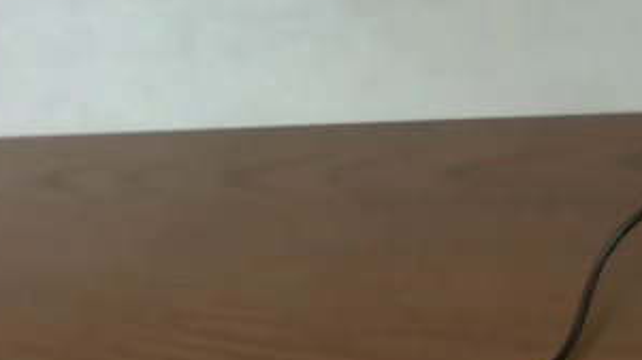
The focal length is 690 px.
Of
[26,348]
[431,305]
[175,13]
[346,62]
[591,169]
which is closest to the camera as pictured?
[431,305]

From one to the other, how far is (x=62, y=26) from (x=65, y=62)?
0.039 m

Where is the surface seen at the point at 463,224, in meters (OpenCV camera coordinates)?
(0.098, 0.031, 0.466)

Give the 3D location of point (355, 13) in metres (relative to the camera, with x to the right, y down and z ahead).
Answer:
(0.032, -0.144, 0.613)

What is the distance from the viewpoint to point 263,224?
1.736 feet

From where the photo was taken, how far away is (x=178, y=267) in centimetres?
50.2

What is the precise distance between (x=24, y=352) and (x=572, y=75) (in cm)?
45.0

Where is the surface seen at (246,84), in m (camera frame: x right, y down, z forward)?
(-0.068, -0.091, 0.690)

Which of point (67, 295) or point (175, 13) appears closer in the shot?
point (67, 295)

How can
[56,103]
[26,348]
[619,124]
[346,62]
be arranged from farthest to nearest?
1. [56,103]
2. [346,62]
3. [619,124]
4. [26,348]

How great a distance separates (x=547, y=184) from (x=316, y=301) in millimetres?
192

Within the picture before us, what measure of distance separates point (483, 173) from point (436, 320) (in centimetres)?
17.5

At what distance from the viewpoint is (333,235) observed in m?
0.493

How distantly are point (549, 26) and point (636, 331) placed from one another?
299 millimetres

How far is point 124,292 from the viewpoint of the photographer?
0.489 m

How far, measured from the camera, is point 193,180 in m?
0.632

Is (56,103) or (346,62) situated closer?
(346,62)

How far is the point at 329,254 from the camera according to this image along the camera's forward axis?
472mm

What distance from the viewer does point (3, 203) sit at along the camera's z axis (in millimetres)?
672

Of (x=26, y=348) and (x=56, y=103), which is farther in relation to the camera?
(x=56, y=103)

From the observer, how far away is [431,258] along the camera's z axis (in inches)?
17.35

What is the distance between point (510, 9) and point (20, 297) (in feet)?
1.400

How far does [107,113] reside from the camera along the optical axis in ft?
2.528
